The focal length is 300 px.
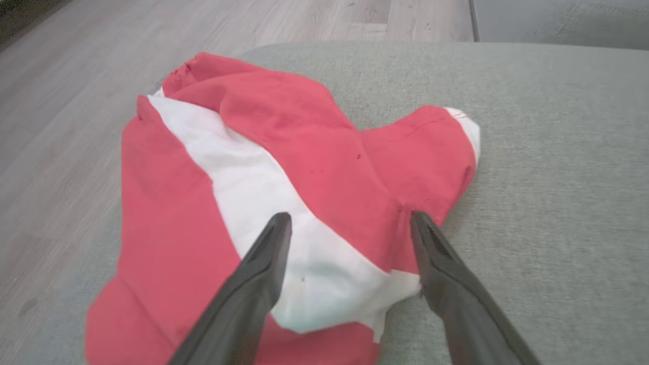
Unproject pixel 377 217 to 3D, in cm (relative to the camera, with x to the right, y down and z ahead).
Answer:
(1.9, 1.2, 10.4)

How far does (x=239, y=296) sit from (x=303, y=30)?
3.749 ft

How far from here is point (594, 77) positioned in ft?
0.722

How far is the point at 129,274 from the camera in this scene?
0.125 meters

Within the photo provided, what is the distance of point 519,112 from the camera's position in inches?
7.93

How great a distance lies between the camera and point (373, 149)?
17.2 cm

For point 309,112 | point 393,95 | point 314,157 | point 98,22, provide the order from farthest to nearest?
point 98,22 → point 393,95 → point 309,112 → point 314,157

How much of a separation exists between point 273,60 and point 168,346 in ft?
0.887

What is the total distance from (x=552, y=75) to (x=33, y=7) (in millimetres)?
2165

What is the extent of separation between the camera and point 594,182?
0.157 meters

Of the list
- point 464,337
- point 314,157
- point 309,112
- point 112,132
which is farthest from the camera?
point 112,132

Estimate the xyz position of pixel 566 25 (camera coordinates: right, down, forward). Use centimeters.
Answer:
(36.0, -23.6, 41.2)

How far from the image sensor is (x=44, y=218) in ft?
2.308

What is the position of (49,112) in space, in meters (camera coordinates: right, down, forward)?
(-0.831, -0.212, 0.945)

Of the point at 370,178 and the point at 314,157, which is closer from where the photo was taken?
the point at 370,178

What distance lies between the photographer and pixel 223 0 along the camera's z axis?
128.2 cm

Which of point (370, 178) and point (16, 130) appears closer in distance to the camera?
point (370, 178)

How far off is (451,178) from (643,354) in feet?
0.368

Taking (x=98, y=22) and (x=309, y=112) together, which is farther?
(x=98, y=22)

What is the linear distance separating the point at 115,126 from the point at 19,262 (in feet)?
1.317

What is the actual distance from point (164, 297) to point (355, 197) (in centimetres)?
8.0

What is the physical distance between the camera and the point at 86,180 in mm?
758

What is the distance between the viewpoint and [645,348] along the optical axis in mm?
108
